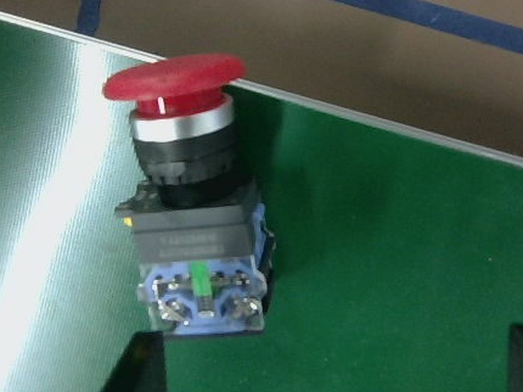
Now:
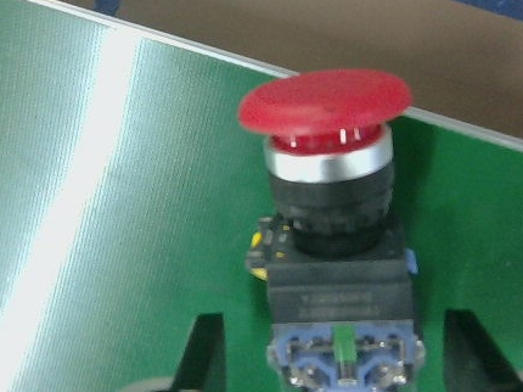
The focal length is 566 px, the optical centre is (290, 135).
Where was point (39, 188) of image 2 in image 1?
[28, 183]
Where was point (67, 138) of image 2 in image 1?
[52, 140]
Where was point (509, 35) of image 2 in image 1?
[439, 46]
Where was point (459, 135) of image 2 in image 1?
[381, 129]
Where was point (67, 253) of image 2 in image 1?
[53, 240]
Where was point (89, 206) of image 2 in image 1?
[72, 198]
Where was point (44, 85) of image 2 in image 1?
[32, 95]
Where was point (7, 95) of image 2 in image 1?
[0, 104]
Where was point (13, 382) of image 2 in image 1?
[7, 356]
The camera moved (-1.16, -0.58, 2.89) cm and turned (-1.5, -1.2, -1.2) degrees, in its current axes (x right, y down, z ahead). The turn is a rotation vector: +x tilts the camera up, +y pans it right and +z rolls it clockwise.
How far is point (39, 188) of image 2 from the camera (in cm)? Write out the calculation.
Match in image 1: (28, 183)
Lens distortion: small
With the camera's turn undone = (28, 183) rotated by (1.5, 1.2, 1.2) degrees = (42, 162)
Disparity in y = 162 − 188 = -26 px
Pixels from centre = 162 − 135 = 27 px
Depth = (focal length × move down − pixels from centre × move ahead) ÷ disparity = (566 × (-0.58) − 27 × 2.89) ÷ (-26) = (-328.28 − 78.03) ÷ (-26) = -406.31 ÷ (-26) = 15.6 cm
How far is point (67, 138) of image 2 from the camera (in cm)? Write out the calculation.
Match in image 1: (52, 140)
Lens distortion: small
With the camera's turn undone = (52, 140) rotated by (1.5, 1.2, 1.2) degrees = (66, 120)
Disparity in y = 120 − 138 = -18 px
Pixels from centre = 120 − 135 = -15 px
Depth = (focal length × move down − pixels from centre × move ahead) ÷ disparity = (566 × (-0.58) − (-15) × 2.89) ÷ (-18) = (-328.28 − (-43.35)) ÷ (-18) = -284.93 ÷ (-18) = 15.8 cm
